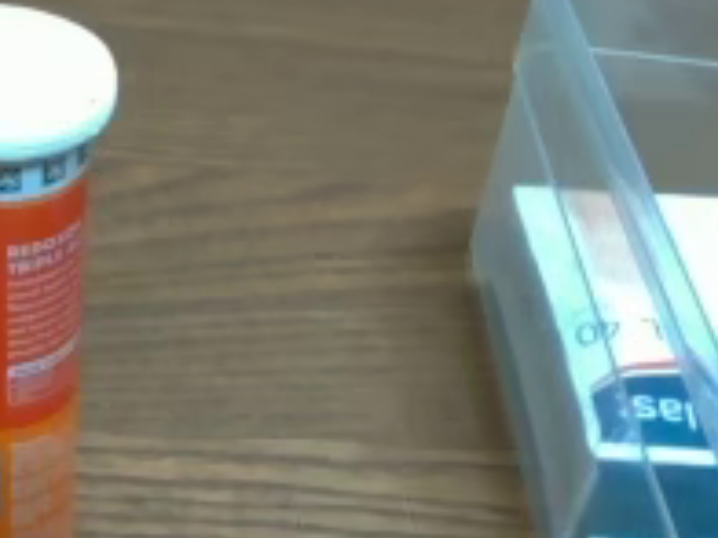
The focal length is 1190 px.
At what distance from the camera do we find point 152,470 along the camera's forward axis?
291mm

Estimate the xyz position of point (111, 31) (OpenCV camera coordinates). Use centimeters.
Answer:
(-9.3, -8.9, 45.1)

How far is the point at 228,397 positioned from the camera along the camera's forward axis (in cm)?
31.6

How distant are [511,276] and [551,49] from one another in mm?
66

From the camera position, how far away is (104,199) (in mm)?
372

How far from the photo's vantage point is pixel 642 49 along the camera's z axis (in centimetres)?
35.6

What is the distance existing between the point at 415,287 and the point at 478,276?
0.066ft

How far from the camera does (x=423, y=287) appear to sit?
368 mm

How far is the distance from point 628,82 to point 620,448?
0.452 ft

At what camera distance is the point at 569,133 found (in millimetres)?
298

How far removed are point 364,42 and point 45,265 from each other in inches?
12.63

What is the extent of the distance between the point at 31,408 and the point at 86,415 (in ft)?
0.362

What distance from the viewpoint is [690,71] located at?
0.361 metres

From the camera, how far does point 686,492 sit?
260 mm

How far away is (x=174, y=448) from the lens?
0.298 m

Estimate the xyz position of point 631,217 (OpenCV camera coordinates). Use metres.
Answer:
(0.055, -0.010, 0.247)

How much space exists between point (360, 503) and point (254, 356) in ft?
0.186

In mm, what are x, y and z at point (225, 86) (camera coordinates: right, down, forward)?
(-49, -65, 436)
